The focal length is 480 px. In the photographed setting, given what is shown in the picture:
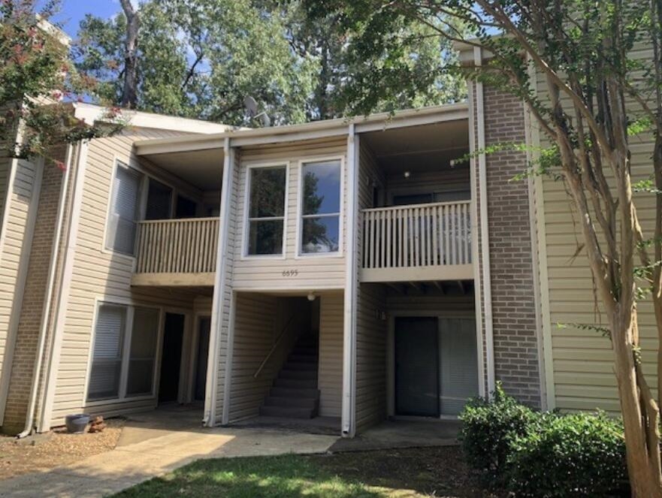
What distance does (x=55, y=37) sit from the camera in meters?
7.61

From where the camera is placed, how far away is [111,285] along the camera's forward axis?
948 cm

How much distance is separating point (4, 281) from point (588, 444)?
874cm

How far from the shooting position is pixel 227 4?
60.4 ft

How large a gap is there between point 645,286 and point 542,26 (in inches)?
138

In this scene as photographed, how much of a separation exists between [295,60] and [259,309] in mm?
13400

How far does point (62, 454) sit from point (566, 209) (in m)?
7.65

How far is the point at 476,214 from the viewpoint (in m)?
7.33

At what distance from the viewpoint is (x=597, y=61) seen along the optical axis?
15.3ft

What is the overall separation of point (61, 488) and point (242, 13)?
1781 cm

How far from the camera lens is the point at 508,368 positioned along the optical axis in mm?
6605

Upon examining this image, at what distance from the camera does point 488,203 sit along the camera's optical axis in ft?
23.7

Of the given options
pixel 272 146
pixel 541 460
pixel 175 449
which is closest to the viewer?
pixel 541 460

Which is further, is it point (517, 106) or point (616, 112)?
point (517, 106)

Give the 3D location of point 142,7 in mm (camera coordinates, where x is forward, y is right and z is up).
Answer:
(18438, -7178, 9179)

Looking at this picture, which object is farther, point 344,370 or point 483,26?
point 344,370

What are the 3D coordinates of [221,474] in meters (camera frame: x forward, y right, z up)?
(5.61, -1.27, -2.61)

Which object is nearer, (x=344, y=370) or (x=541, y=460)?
(x=541, y=460)

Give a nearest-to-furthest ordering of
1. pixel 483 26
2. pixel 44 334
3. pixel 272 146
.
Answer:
pixel 483 26 → pixel 44 334 → pixel 272 146

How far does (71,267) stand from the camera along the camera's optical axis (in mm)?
8477

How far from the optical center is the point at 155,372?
10703 mm

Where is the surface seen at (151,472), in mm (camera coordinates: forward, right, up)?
(5656, -2097, -2614)

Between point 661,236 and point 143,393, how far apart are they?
9678 mm
